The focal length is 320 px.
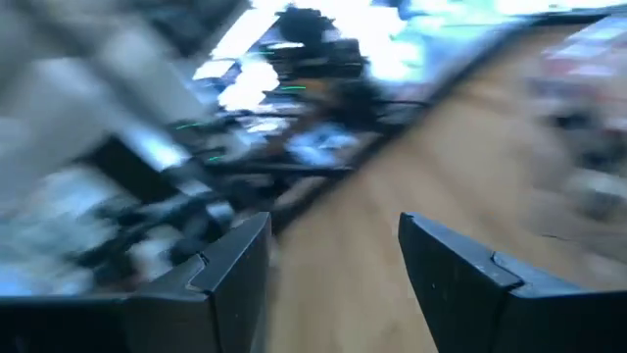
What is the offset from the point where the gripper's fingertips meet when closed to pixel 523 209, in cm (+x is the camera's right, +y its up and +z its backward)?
(22.7, -1.9, -24.6)

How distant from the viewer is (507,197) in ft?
1.251

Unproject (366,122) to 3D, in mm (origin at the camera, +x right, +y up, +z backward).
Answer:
(132, 131, -779)

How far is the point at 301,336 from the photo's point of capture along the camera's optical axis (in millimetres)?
460

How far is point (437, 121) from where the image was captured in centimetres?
63.5

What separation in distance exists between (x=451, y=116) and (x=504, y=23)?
0.968 ft

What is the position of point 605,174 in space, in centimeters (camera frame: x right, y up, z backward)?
(29.4, 0.2, -31.7)

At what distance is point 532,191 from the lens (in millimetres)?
363

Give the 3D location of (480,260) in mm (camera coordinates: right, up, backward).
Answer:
(37, -19, -69)

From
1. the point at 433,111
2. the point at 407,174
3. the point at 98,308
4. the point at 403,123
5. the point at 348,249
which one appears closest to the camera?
the point at 98,308

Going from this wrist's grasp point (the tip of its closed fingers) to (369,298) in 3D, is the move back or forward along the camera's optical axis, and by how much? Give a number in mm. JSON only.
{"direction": "forward", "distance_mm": 312}

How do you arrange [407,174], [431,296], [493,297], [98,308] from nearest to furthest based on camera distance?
[98,308], [493,297], [431,296], [407,174]

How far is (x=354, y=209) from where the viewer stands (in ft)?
2.023

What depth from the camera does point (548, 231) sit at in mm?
317

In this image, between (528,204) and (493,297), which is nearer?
(493,297)

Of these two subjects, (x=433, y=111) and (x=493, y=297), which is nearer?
(x=493, y=297)

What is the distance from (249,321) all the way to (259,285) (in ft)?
0.035

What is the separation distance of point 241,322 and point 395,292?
1.189ft

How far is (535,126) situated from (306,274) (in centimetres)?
42.2

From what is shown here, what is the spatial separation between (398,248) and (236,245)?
40.7 centimetres

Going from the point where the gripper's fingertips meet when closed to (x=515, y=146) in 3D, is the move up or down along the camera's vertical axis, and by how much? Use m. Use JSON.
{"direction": "up", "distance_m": 0.058}

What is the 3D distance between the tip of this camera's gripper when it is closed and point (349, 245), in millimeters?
445

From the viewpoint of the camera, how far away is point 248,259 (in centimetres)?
8.0

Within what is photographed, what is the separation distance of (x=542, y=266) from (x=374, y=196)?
12.57 inches

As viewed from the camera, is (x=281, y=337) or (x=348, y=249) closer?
(x=281, y=337)

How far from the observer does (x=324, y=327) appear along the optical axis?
1.449 feet

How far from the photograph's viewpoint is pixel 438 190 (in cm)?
48.1
